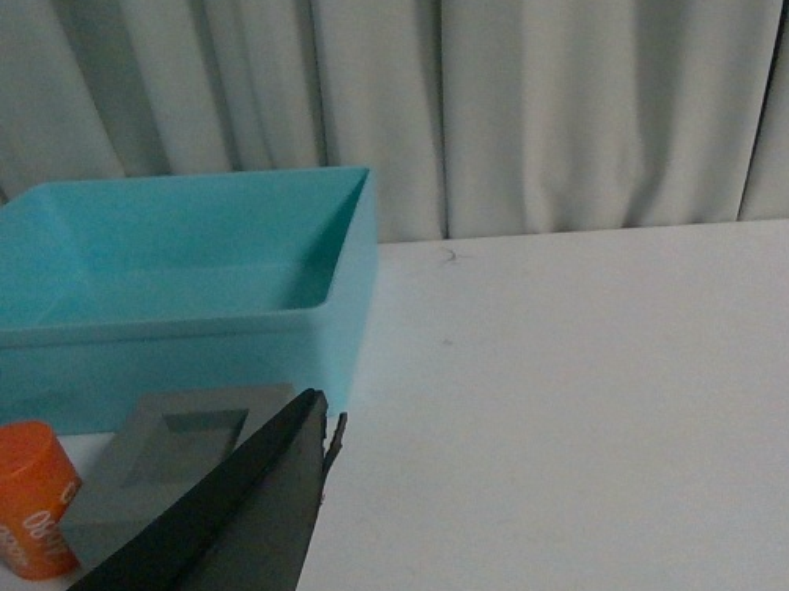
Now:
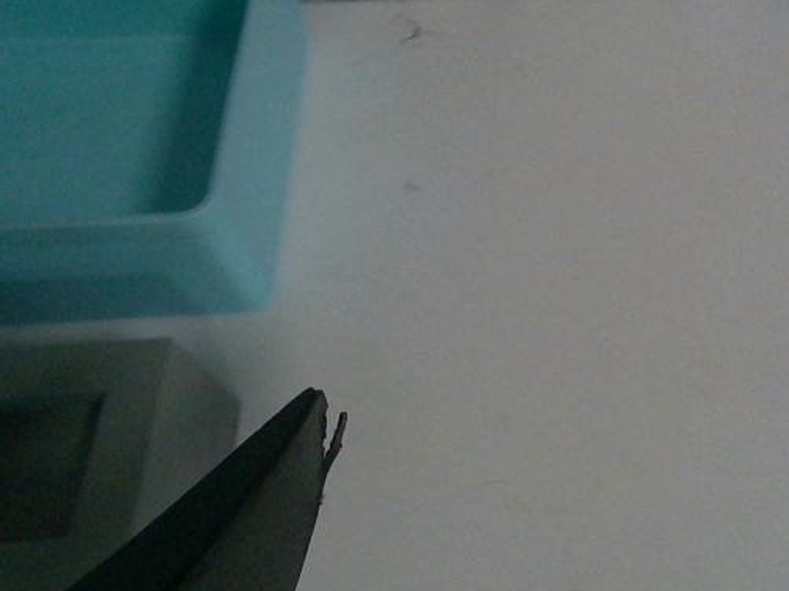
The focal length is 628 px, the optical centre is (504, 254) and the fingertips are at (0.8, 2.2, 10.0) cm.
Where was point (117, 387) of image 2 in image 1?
[255, 406]
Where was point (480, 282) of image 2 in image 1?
[497, 396]
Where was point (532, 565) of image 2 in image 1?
[536, 576]
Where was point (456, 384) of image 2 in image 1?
[478, 458]
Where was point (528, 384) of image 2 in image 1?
[534, 457]
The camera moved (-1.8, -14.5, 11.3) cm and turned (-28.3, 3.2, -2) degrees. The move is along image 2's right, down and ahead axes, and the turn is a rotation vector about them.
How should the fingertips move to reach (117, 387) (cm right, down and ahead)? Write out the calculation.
In image 1: (255, 406)
Lens distortion: small
Without the rotation = (255, 406) rotated by (28.3, -3.2, 2) degrees = (211, 79)
Disparity in y = 79 − 387 = -308 px
Pixels from centre = 79 − 254 = -175 px
Depth = (focal length × move down − pixels from centre × move ahead) ÷ disparity = (628 × (-14.5) − (-175) × 11.3) ÷ (-308) = (-9106 − (-1977.5)) ÷ (-308) = -7128.5 ÷ (-308) = 23.1 cm
Right of the camera ≈ -14.4 cm
Down from the camera ≈ 5.0 cm
From the fingertips = (right, down, depth) − fingertips = (-14.4, 5.0, 23.1) − (0.8, 2.2, 10.0) = (-15.2, 2.8, 13.1) cm
Would the fingertips close on that exact spot? no
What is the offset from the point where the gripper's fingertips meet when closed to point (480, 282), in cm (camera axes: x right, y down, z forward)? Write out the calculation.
In image 1: (497, 396)
Lens distortion: small
Without the rotation = (497, 396) rotated by (28.3, -3.2, 2) degrees = (461, 78)
Disparity in y = 78 − 282 = -204 px
Pixels from centre = 78 − 254 = -176 px
Depth = (focal length × move down − pixels from centre × move ahead) ÷ disparity = (628 × (-14.5) − (-176) × 11.3) ÷ (-204) = (-9106 − (-1988.8)) ÷ (-204) = -7117.2 ÷ (-204) = 34.9 cm
Right of the camera = (x − centre x) × depth ÷ focal length = (480 − 504) × 34.9 ÷ 628 = -1.3 cm
Down from the camera = (y − centre y) × depth ÷ focal length = (282 − 254) × 34.9 ÷ 628 = 1.6 cm
From the fingertips = (right, down, depth) − fingertips = (-1.3, 1.6, 34.9) − (0.8, 2.2, 10.0) = (-2.1, -0.6, 24.9) cm
Would the fingertips close on that exact spot? no
